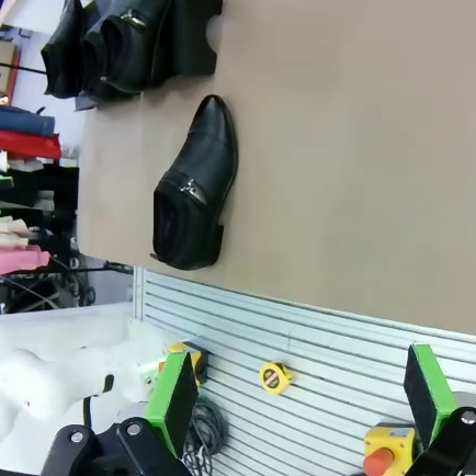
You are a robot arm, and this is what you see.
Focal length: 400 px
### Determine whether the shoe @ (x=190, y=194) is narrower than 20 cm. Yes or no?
Yes.

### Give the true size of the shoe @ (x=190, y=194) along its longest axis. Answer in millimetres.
272 mm.

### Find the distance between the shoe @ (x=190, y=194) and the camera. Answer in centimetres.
55.0 cm.

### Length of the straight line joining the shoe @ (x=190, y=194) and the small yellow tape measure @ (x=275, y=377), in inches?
14.8 in.

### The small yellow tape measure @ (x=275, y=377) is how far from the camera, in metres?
0.713 m.

